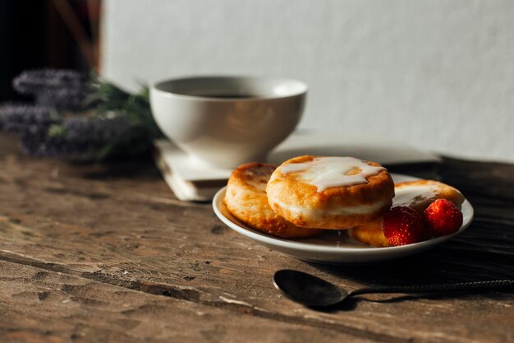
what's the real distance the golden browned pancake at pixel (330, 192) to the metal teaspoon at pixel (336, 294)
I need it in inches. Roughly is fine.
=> I'd say 2 inches.
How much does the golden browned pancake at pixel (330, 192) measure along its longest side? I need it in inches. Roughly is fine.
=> 3 inches or so.
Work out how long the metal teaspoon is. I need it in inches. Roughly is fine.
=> Around 5 inches long.
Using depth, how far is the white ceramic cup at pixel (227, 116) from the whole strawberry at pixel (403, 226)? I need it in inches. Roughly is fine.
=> I get 8 inches.
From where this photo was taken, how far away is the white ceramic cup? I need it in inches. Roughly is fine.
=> Roughly 27 inches.
